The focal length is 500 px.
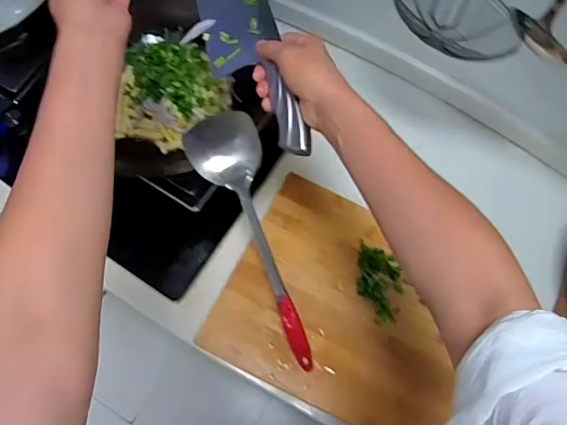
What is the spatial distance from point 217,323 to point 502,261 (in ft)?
1.52

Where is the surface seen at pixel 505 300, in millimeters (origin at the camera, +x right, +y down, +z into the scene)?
(151, 56, 311)

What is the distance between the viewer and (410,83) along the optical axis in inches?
34.52

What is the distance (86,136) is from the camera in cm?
31.6

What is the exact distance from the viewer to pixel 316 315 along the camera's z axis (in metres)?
0.70

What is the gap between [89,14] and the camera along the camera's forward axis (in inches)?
13.47

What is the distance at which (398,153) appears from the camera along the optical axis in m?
0.39

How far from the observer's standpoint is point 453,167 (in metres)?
0.97

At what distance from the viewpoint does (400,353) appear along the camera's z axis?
2.204 ft

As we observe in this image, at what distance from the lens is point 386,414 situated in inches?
25.67

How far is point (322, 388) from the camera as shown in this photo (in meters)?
0.67

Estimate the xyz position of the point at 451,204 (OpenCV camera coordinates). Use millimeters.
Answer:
(125, -7, 359)

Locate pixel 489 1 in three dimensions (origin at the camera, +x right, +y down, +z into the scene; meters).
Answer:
(0.220, -0.228, 0.469)

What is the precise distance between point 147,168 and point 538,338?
593 mm

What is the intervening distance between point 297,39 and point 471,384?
337 mm
